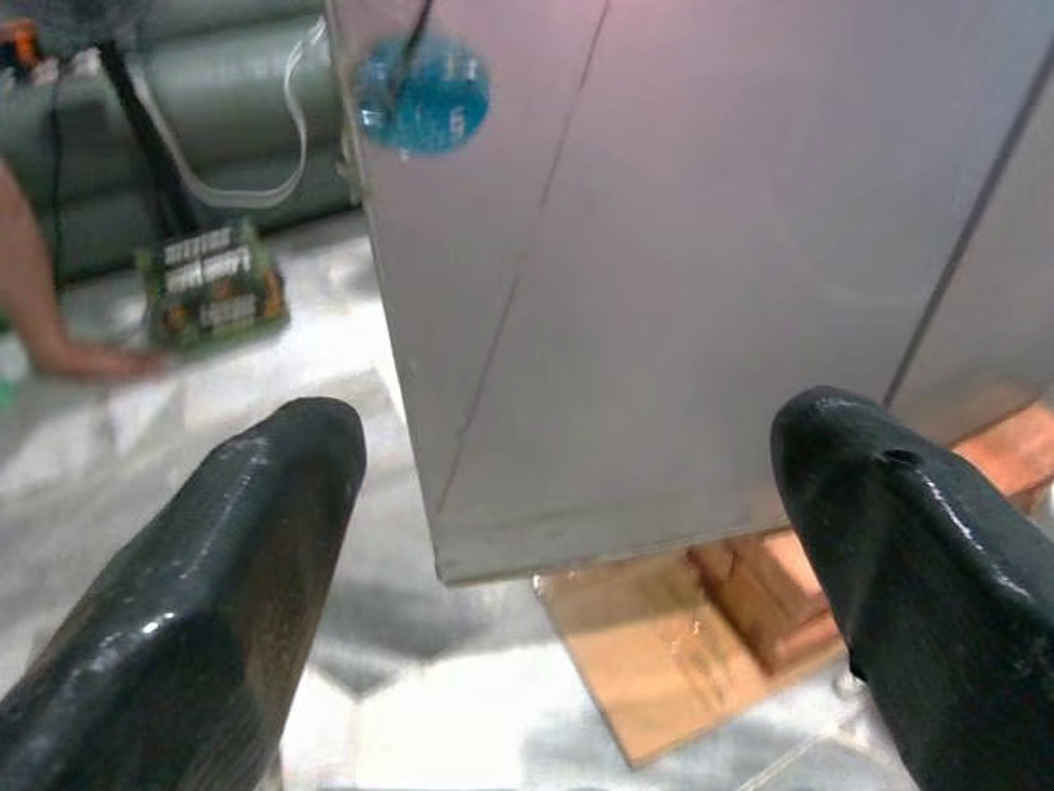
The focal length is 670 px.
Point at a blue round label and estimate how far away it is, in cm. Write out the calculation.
Pixel: (420, 94)
Edge pixels: (356, 94), (488, 94)
Size in pixels = 488 - 356 = 132 px
Physical size ≈ 6.4 cm
Depth = focal length · physical size / size in pixels = 670 · 6.4 / 132 = 32.5 cm
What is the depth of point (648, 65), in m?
0.34
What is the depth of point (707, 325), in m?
0.48
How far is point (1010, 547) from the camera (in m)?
0.06
